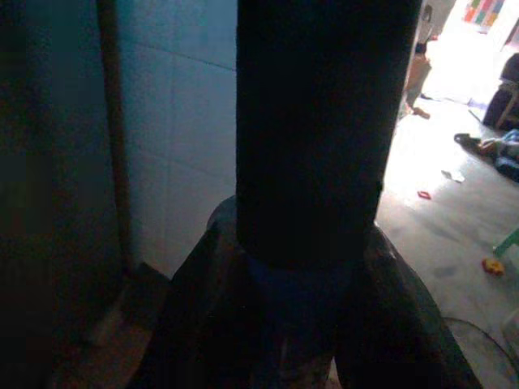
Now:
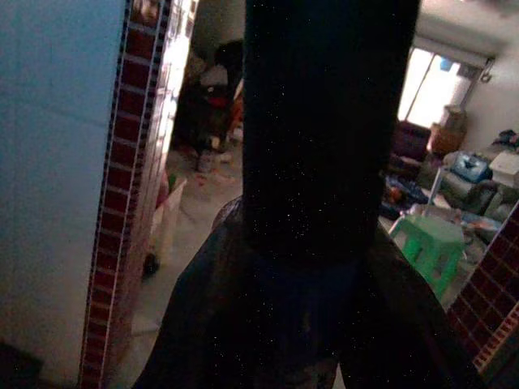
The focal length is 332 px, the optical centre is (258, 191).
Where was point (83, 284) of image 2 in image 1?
hidden
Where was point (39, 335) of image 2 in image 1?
hidden
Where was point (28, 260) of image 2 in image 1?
[181, 206]
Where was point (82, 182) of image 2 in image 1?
[228, 132]
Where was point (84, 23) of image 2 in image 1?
out of view
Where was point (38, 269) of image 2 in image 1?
[189, 215]
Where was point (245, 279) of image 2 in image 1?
on the gripper
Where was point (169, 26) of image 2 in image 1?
out of view
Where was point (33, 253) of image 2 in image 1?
[185, 200]
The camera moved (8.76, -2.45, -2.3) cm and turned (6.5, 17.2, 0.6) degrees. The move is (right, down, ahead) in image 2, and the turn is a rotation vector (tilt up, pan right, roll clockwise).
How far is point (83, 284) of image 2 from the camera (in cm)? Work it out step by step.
Same point in image 1: hidden, so can't triangulate
Depth ≈ 72.0 cm
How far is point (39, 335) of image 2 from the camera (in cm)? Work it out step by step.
Same point in image 1: hidden, so can't triangulate
Depth ≈ 79.6 cm
